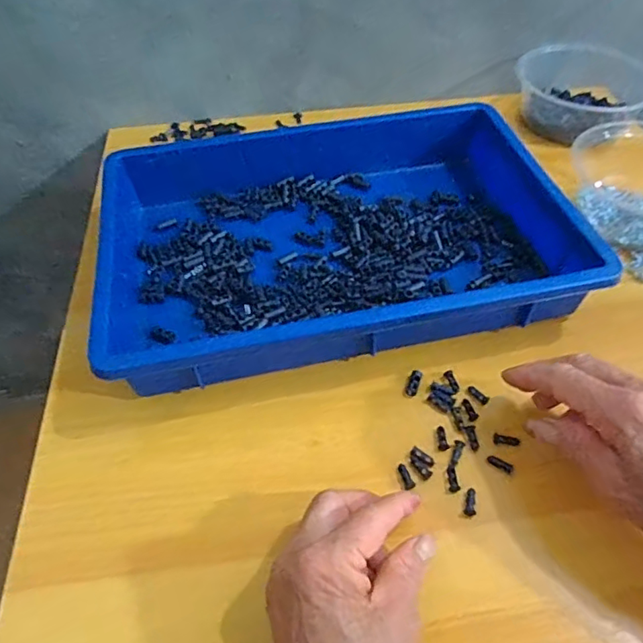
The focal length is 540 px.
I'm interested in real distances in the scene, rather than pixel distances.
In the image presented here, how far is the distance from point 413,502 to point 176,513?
0.15 meters

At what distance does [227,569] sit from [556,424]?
0.21 m

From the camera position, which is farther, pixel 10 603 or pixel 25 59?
pixel 25 59

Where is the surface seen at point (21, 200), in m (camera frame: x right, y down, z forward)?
(-0.371, -0.150, 0.668)

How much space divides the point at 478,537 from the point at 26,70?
605 millimetres

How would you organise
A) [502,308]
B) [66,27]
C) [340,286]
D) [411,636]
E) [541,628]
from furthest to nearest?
[66,27] > [340,286] > [502,308] > [541,628] > [411,636]

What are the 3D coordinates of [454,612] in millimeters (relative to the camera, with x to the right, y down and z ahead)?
(75, 165, 304)

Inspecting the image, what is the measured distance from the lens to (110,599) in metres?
0.30

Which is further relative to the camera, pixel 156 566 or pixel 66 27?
pixel 66 27

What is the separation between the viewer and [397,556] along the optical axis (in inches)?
11.29

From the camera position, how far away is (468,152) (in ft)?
1.68

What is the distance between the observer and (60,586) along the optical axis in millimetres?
305

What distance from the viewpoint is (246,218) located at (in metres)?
0.50

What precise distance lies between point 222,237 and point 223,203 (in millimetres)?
50

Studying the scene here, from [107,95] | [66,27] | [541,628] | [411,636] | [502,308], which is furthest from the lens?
[107,95]

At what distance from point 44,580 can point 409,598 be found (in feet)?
0.67

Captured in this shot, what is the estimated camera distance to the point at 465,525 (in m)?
0.33

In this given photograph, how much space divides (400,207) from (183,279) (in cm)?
20.8

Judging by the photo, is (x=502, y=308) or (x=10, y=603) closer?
(x=10, y=603)

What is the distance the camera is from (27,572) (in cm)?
30.9

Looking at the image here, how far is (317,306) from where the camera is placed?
1.395ft

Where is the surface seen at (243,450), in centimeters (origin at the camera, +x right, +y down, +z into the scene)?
(-5.3, 8.8, 36.6)

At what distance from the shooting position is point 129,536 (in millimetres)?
325
